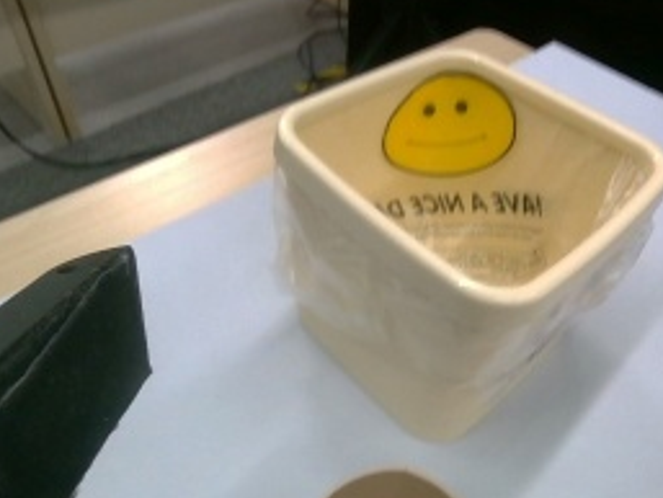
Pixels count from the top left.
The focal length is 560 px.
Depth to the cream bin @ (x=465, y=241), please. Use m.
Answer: About 0.390 m.
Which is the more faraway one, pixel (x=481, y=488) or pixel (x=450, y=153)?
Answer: pixel (x=450, y=153)
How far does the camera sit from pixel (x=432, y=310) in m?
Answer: Estimated at 0.236 m.
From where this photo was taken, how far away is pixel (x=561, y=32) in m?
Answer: It's roughly 1.225 m from the lens.
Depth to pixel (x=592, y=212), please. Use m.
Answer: Maybe 0.318 m.
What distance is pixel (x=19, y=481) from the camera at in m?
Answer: Close to 0.064 m.
